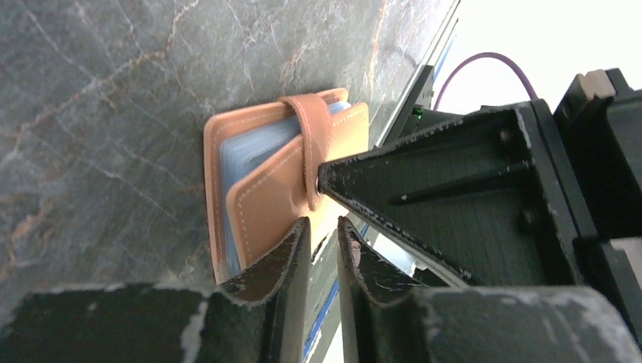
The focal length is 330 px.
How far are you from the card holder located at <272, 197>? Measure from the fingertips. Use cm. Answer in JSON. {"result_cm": 3.6}
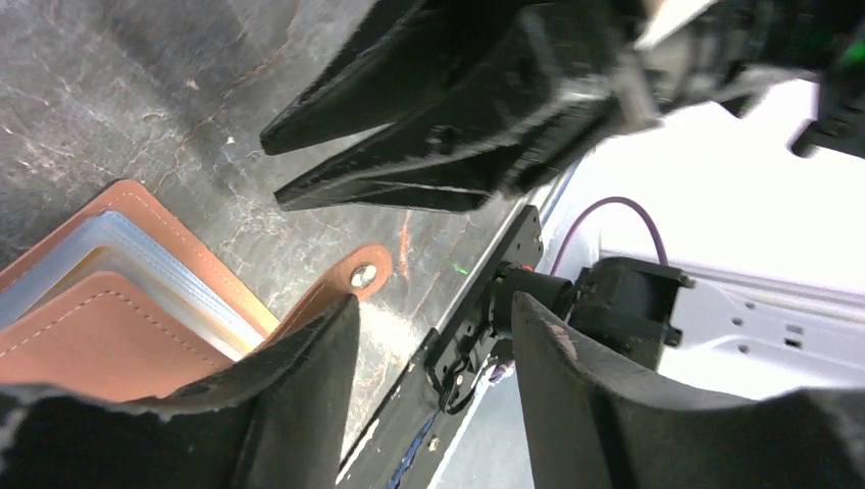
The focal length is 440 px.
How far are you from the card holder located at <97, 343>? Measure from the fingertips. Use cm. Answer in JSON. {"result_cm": 11.4}
